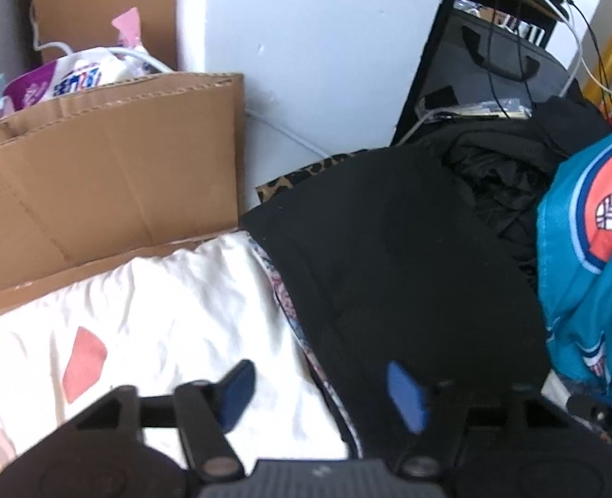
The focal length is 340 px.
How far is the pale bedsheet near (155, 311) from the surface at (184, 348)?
Estimated: 5.3 cm.
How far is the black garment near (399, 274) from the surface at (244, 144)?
Estimated: 22.8 cm.
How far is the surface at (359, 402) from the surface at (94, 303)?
Estimated: 29.2 cm.
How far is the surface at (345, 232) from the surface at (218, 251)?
Estimated: 15.1 cm.
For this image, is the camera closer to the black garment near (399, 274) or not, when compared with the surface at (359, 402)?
No.
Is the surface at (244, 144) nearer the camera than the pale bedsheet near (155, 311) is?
No.
